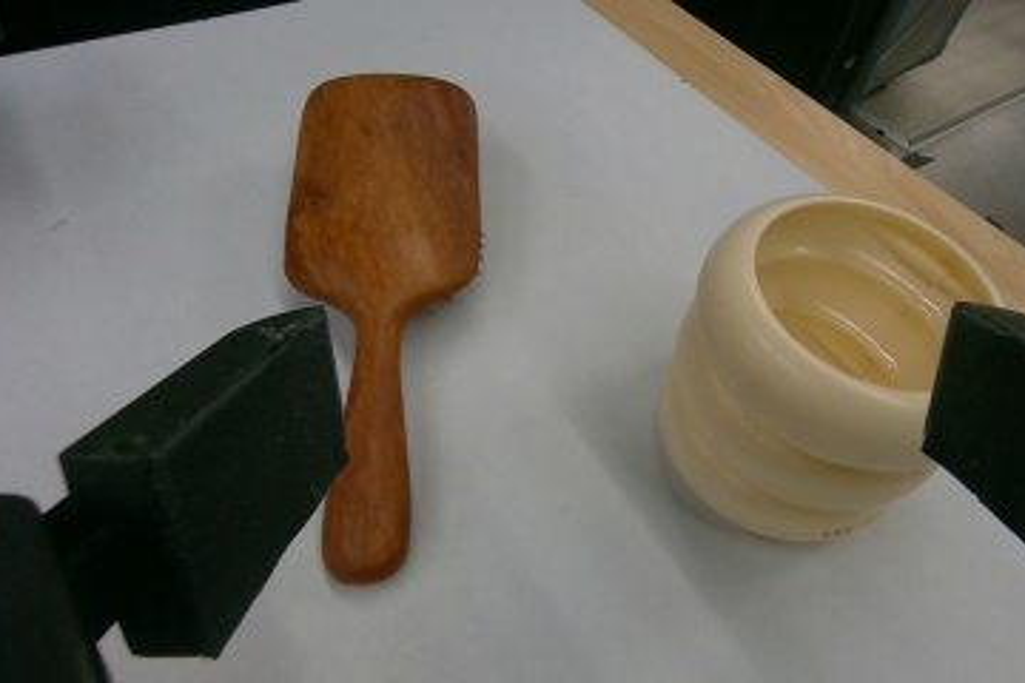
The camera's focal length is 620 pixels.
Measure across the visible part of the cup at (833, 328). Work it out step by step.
Real size ≈ 12.8 cm
Edge pixels: (749, 532), (885, 206)
Size in the image = √((885 − 749)² + (532 − 206)²) = 353 px
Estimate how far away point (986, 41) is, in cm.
209.5
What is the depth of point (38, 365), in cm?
25.0
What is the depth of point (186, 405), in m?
0.06
